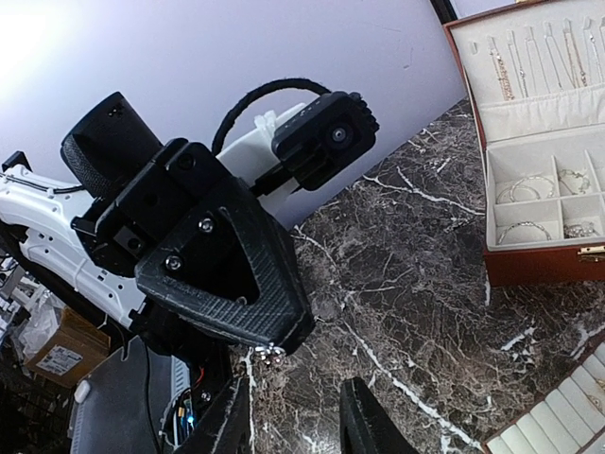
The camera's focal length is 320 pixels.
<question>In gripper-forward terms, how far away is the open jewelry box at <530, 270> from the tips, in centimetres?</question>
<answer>The open jewelry box at <530, 270> is 15.6 cm ahead.</answer>
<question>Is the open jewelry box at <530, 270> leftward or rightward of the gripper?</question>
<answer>It's right for the open jewelry box at <530, 270>.</answer>
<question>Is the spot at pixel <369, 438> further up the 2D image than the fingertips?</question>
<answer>No.</answer>
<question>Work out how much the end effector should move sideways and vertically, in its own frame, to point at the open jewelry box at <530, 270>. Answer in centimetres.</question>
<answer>The sideways and vertical offset from the gripper's axis to the open jewelry box at <530, 270> is 23.4 cm right and 6.4 cm down.</answer>
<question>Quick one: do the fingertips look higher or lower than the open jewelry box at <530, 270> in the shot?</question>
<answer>In the shot, the fingertips appear lower than the open jewelry box at <530, 270>.</answer>
